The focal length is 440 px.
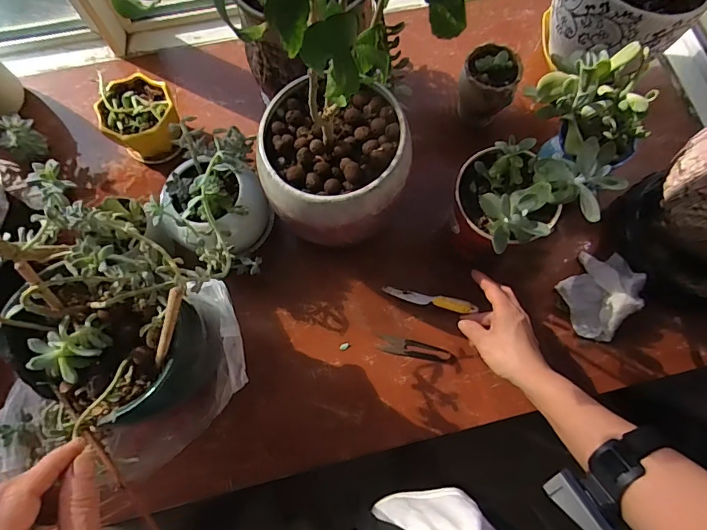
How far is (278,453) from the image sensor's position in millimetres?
558

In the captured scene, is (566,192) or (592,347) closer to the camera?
(566,192)

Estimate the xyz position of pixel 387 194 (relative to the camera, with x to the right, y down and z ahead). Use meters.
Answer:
(0.036, -0.074, 0.466)

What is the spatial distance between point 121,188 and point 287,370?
0.365 m

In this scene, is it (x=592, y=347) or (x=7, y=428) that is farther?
(x=592, y=347)

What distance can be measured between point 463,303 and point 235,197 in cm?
32.7

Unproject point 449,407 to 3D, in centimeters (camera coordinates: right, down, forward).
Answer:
(12.7, 18.8, 57.6)

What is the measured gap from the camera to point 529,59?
2.344ft

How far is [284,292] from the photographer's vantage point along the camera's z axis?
62.9 cm

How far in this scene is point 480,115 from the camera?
26.17 inches

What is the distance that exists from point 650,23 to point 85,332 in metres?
0.686

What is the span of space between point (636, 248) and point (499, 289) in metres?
0.241

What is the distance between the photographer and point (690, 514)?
1.053 ft

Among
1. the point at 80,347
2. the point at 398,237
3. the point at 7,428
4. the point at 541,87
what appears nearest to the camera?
the point at 80,347

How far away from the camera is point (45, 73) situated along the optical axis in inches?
28.32

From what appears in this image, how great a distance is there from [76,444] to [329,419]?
333 mm

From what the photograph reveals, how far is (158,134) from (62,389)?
36.6 centimetres

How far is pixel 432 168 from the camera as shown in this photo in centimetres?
65.8

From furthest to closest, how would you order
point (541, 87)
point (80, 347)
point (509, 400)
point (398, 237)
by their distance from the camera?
point (398, 237), point (509, 400), point (541, 87), point (80, 347)

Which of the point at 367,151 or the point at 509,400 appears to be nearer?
the point at 367,151

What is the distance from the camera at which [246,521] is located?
1.069 metres

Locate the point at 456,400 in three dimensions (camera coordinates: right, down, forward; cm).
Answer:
(13.7, 18.0, 58.0)

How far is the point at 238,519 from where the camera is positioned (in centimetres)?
105.9
